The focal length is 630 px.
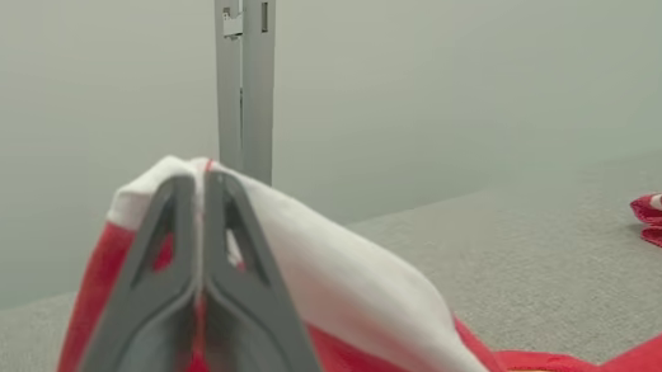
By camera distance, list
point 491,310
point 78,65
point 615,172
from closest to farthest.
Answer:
point 491,310 < point 78,65 < point 615,172

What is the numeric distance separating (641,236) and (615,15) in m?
0.570

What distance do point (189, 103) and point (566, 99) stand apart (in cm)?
60.0

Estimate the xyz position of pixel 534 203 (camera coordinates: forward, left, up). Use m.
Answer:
(0.609, -0.173, -0.014)

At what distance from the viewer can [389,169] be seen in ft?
2.959

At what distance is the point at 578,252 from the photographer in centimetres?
52.1

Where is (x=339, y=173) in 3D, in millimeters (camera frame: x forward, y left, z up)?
(858, -9, 18)

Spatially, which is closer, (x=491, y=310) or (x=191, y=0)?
(x=491, y=310)

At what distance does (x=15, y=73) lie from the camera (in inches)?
22.70

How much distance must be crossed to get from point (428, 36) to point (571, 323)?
0.494 metres

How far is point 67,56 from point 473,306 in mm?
447

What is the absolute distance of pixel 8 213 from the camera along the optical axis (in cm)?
63.1

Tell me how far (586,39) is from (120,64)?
2.274 ft

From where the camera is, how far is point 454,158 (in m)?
0.958

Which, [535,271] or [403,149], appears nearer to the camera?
[535,271]

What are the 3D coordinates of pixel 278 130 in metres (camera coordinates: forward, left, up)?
(0.779, 0.065, 0.070)

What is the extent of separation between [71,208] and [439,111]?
512 mm

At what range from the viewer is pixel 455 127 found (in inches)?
36.82

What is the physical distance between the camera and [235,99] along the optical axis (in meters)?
0.730

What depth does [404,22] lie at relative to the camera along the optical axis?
81.4cm

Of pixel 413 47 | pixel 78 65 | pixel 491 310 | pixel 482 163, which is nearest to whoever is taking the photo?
pixel 491 310

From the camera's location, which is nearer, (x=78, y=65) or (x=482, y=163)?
(x=78, y=65)

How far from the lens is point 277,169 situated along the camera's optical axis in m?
0.802
